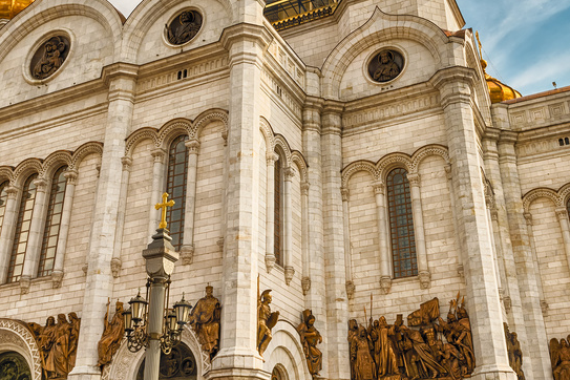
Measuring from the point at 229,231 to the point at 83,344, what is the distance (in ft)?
14.1

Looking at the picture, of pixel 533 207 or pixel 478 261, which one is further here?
pixel 533 207

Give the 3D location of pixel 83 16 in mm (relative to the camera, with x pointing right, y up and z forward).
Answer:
(-6362, 5482, 22391)

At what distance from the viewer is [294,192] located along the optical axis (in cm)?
1944

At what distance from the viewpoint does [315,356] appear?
1786 cm

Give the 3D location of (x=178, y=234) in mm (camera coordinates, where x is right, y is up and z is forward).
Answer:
(-2585, -1072, 17714)

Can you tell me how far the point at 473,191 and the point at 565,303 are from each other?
15.6 ft

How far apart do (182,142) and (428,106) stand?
7123mm

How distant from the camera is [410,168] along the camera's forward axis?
788 inches

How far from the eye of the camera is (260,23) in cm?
1882

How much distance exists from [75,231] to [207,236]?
4187 millimetres

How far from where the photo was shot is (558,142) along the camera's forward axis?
2250 cm

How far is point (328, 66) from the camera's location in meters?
22.1

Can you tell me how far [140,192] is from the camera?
18.6 meters

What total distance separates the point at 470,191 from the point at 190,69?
8.14 meters

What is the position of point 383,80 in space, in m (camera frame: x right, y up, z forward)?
(2.99, 3.32, 21.59)

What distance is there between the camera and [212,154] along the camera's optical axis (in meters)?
18.0

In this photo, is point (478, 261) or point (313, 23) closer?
point (478, 261)

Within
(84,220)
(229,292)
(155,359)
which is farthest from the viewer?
(84,220)

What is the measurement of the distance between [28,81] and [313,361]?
483 inches

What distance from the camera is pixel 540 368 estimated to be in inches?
774

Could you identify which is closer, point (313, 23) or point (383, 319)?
point (383, 319)

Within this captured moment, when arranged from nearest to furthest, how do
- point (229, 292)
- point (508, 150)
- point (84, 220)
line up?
point (229, 292)
point (84, 220)
point (508, 150)
